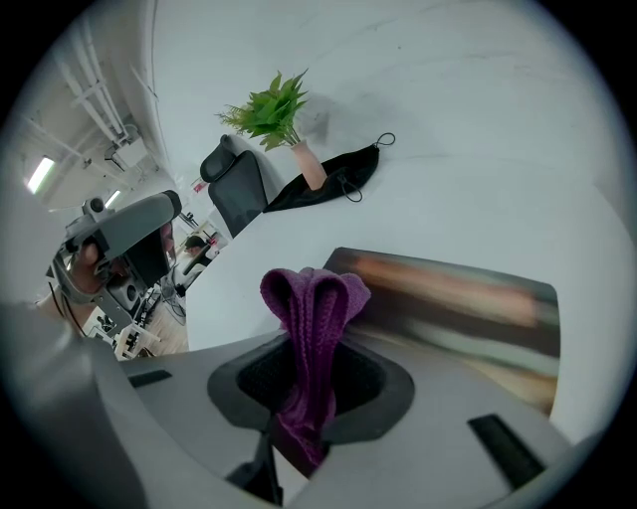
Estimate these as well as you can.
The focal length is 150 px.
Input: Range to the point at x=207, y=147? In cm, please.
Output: Approximately 75.3 centimetres.
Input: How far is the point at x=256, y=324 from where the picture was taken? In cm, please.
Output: Approximately 17.5 centimetres.
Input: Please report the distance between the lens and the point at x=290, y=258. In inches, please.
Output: Approximately 9.4 inches.
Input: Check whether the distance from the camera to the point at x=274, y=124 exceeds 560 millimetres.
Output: Nope.
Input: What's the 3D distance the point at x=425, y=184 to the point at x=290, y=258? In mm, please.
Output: Approximately 260 millimetres.
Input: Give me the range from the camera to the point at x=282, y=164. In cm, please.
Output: Approximately 59.2 centimetres.
